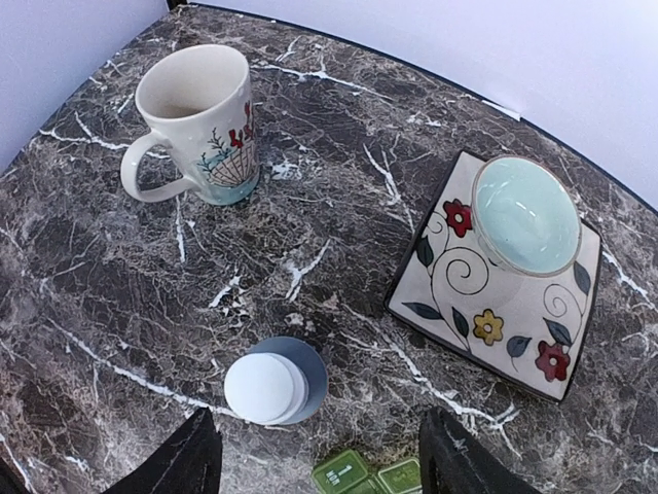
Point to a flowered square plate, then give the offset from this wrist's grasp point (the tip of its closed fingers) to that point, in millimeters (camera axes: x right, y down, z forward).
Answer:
[452, 279], offset (124, -23, 219)

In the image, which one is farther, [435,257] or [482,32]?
[482,32]

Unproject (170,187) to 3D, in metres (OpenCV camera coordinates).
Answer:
(-0.128, -0.051, 0.282)

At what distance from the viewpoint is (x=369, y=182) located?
1.190ft

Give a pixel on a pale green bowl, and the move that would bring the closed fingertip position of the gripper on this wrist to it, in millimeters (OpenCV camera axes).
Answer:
(524, 216), offset (202, -83, 213)

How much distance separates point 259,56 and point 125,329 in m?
0.39

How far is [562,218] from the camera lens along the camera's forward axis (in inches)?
11.10

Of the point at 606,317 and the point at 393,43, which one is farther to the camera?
the point at 393,43

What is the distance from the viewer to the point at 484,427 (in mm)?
267

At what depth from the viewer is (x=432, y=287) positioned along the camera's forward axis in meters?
0.31

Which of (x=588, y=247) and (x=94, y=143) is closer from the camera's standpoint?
(x=588, y=247)

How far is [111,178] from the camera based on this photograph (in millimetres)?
365

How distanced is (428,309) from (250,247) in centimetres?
17.4

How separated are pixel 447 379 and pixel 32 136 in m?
0.64

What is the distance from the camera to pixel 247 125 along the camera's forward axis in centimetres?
27.1

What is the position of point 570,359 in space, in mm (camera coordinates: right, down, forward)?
(245, 109, 273)

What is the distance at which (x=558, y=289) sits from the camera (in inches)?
12.09

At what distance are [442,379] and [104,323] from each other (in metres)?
0.33

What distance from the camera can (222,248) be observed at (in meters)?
0.33

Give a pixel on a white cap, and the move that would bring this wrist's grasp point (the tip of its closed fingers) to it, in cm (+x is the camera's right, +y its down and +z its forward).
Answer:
(262, 386), offset (-2.3, 0.2, 3.6)
